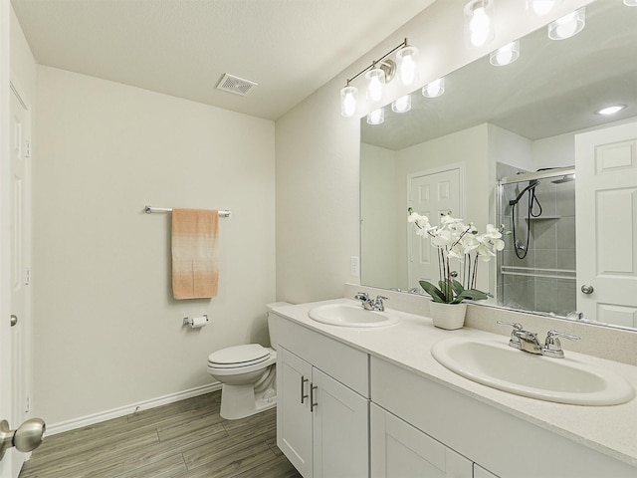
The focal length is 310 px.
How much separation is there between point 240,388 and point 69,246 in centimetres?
150

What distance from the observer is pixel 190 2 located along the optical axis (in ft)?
5.03

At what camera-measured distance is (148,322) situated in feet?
7.68

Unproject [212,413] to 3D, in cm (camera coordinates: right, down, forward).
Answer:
(-76, 125, 224)

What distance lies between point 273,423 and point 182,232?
152 centimetres

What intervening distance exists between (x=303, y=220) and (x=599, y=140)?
185 centimetres

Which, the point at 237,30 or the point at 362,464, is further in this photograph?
the point at 237,30

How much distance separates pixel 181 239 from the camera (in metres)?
2.41

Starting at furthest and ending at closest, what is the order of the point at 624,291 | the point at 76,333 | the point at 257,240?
1. the point at 257,240
2. the point at 76,333
3. the point at 624,291

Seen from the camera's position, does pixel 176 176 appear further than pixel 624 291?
Yes

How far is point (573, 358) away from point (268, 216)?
7.84ft

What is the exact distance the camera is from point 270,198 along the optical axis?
2.93 m

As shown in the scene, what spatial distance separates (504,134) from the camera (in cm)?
135

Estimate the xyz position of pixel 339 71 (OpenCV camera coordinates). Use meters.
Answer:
(0.15, -1.14, 2.13)

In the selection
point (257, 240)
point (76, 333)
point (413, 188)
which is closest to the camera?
point (413, 188)

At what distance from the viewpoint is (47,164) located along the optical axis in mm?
2006

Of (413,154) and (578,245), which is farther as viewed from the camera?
(413,154)

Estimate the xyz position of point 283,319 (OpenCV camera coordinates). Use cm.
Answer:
(-19, 43, 170)

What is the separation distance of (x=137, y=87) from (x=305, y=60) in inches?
50.3

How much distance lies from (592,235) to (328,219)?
4.88 feet

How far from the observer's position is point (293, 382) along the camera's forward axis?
62.8 inches

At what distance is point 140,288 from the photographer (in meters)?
2.31

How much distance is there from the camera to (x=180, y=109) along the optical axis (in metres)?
2.48
